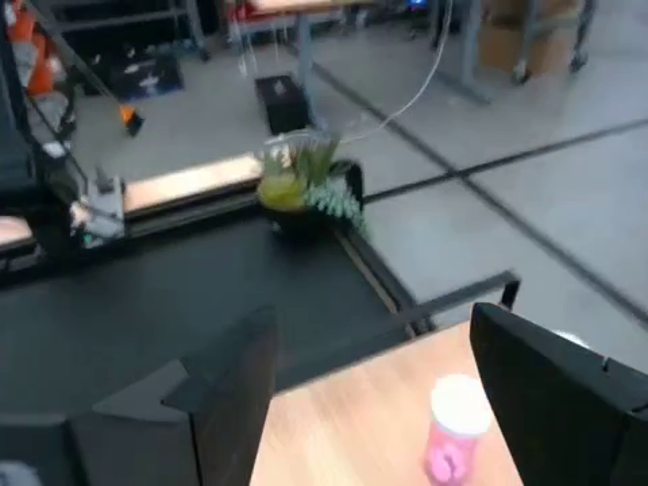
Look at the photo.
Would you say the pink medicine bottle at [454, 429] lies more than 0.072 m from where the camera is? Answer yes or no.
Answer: yes
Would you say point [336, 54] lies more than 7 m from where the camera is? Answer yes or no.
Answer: no
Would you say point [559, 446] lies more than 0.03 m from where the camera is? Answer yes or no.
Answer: yes
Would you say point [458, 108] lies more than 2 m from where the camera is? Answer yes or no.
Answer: yes
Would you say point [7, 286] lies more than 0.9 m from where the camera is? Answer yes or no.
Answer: no
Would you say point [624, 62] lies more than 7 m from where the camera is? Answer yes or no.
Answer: no
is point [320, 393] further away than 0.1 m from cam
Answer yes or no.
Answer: yes
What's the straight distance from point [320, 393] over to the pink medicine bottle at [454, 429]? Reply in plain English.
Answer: Roughly 0.10 m.
